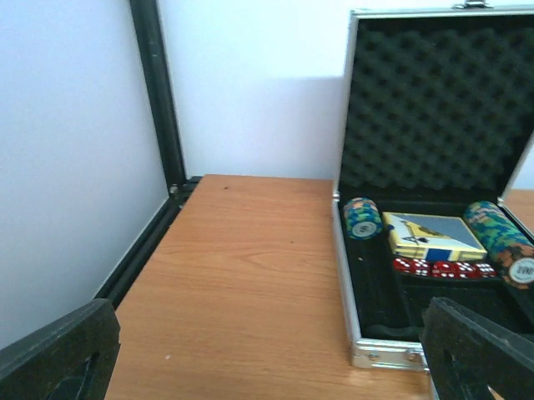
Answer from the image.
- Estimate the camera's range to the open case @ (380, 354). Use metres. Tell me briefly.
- The distance between the lens and the open case @ (380, 354) is 0.242 metres.
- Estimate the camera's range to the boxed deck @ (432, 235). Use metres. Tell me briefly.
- The distance between the lens and the boxed deck @ (432, 235) is 0.349 metres.
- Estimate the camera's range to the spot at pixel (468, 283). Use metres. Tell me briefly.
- The distance between the lens and the spot at pixel (468, 283) is 0.309 metres.
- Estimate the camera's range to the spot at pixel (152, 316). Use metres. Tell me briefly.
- The distance between the lens and the spot at pixel (152, 316) is 0.301 metres.
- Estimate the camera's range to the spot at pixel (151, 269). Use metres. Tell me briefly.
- The distance between the lens and the spot at pixel (151, 269) is 0.355 metres.
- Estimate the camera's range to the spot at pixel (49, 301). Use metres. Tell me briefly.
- The distance between the lens and the spot at pixel (49, 301) is 0.318 metres.
